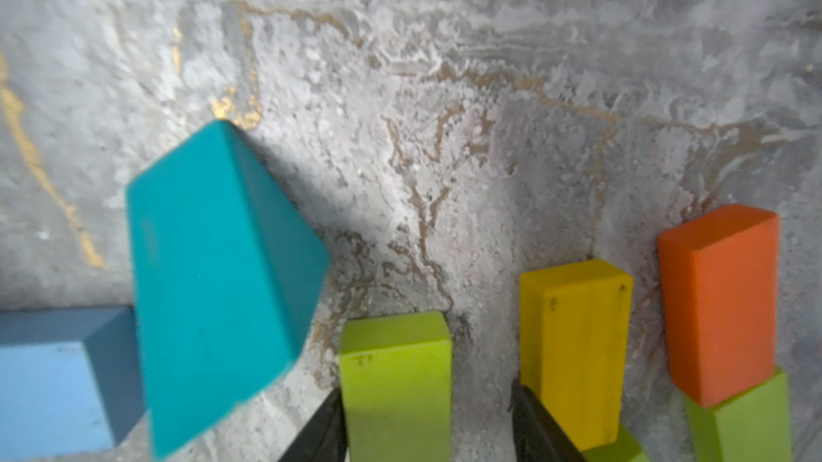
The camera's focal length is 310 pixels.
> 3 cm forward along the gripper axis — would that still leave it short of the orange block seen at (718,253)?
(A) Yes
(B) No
B
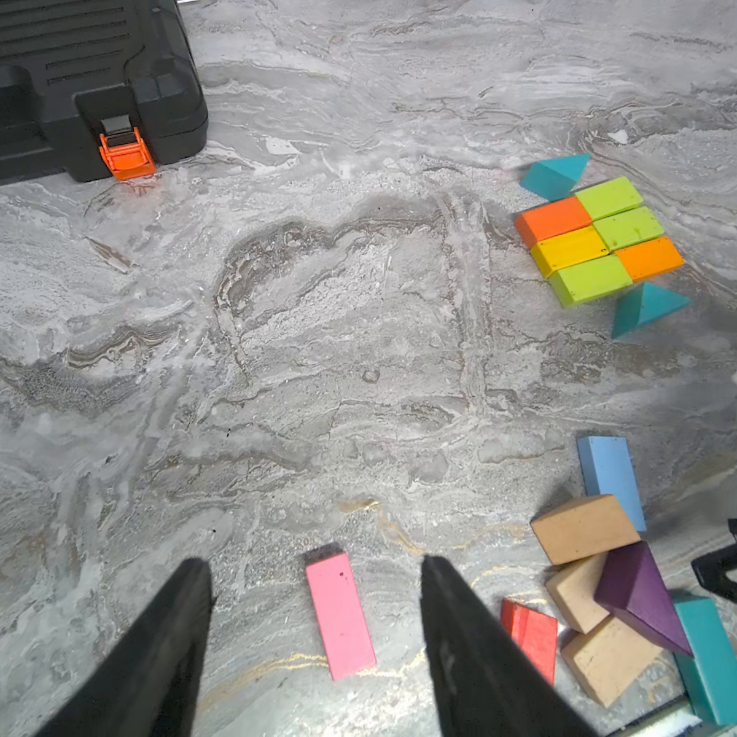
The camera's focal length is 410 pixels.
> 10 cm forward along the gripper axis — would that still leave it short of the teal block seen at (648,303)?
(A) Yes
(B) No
A
